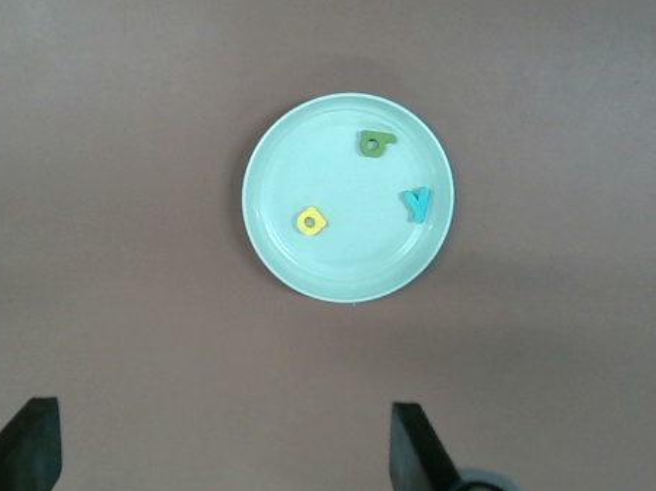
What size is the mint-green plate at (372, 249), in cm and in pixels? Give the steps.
Actual size: about 19.9 cm
Opposite edges: (242, 198), (454, 198)
Size in the image = 454 - 242 = 212 px
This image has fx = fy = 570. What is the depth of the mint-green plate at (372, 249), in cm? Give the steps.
Depth = focal length * actual size / size in the image = 570 * 19.9 / 212 = 53.5 cm
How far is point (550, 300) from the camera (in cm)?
56.7
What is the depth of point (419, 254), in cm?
54.7
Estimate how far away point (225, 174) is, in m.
0.552
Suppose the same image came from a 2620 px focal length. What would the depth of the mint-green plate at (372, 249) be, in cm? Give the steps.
Depth = focal length * actual size / size in the image = 2620 * 19.9 / 212 = 245.9 cm
